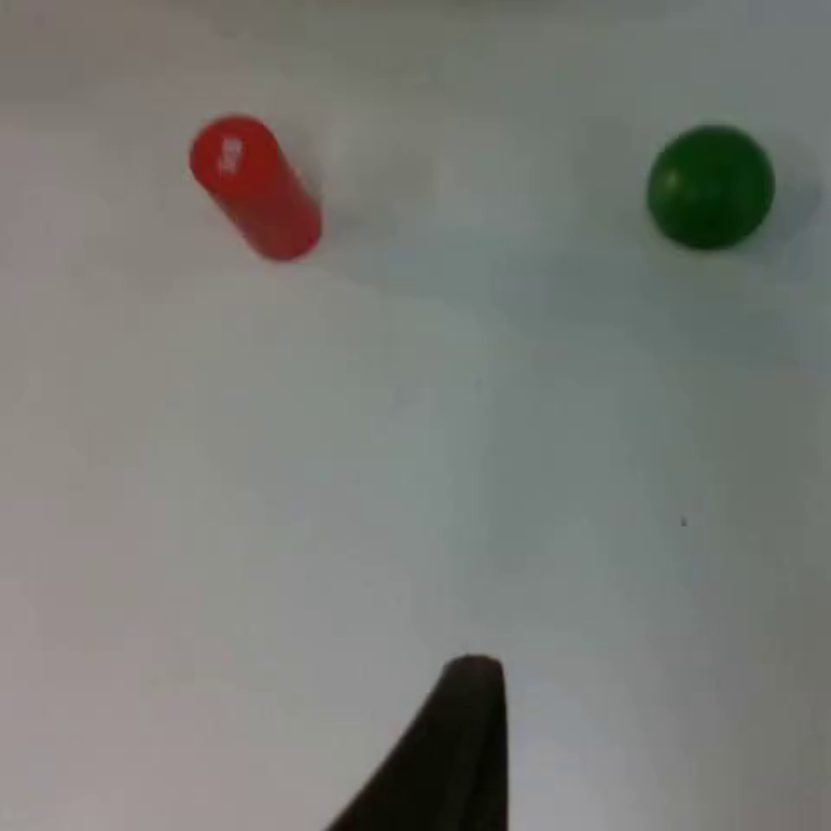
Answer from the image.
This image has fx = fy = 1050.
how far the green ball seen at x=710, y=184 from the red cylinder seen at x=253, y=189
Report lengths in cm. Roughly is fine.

roughly 15 cm

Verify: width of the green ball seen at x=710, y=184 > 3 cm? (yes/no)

yes

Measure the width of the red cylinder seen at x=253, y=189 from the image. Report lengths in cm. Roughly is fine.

roughly 3 cm

